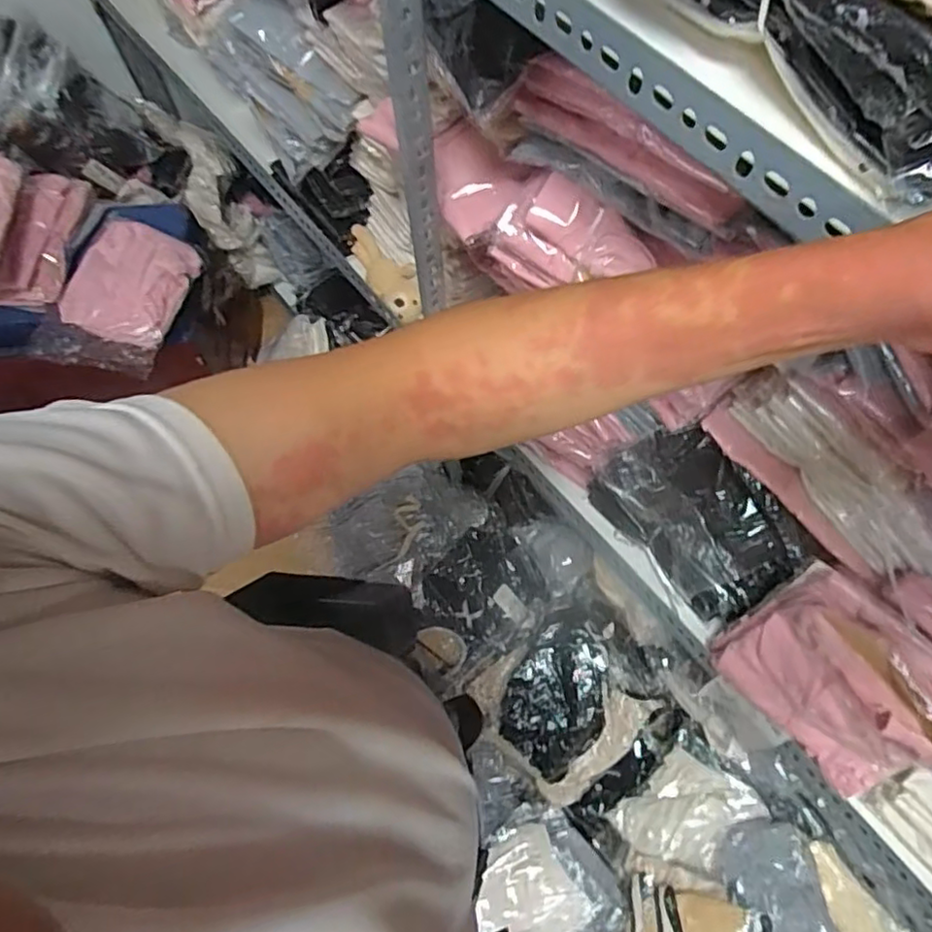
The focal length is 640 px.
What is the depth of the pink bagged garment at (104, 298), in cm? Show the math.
Opposite edges: (154, 228), (84, 366)
Physical size ~ 30.5 cm
Size in the image = sqrt((154 - 84)**2 + (366 - 228)**2) = 155 px
Distance from the camera = focal length * physical size / size in the image = 640 * 30.5 / 155 = 125.9 cm
